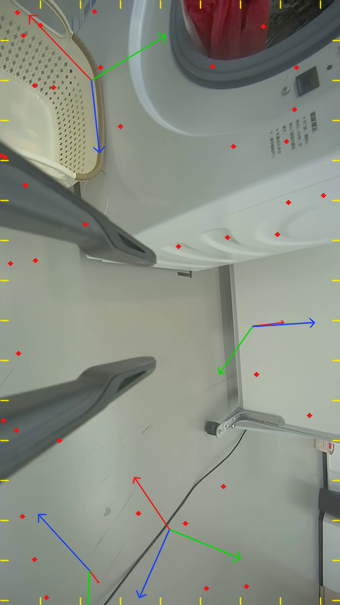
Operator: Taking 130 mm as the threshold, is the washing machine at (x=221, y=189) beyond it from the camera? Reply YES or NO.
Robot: YES
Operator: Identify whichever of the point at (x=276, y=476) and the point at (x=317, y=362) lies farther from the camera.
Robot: the point at (x=276, y=476)
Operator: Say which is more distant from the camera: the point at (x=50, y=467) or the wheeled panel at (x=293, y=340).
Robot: the wheeled panel at (x=293, y=340)
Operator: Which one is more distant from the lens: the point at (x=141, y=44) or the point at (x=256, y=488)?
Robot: the point at (x=256, y=488)
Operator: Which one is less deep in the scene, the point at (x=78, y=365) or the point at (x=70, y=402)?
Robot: the point at (x=70, y=402)
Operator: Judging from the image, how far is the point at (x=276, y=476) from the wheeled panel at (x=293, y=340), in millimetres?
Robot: 1052 mm
